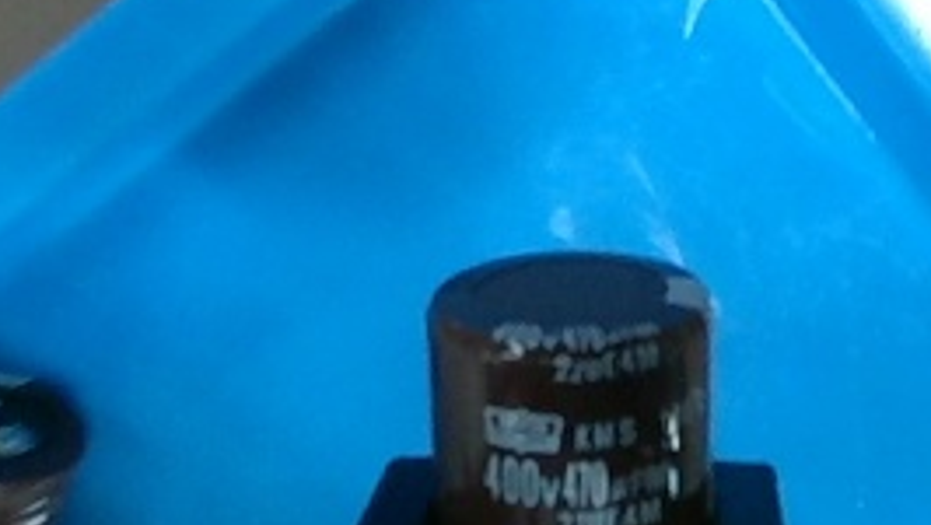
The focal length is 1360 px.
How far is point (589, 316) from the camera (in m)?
0.132
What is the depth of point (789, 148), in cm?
22.7
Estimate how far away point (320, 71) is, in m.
0.212
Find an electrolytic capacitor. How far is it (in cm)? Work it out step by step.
Position in the image: (572, 498)
Opposite edges: (439, 512), (712, 512)
Apparent size = 712 - 439 = 273 px
Real size ≈ 2.7 cm
Depth = focal length * real size / apparent size = 1360 * 2.7 / 273 = 13.5 cm
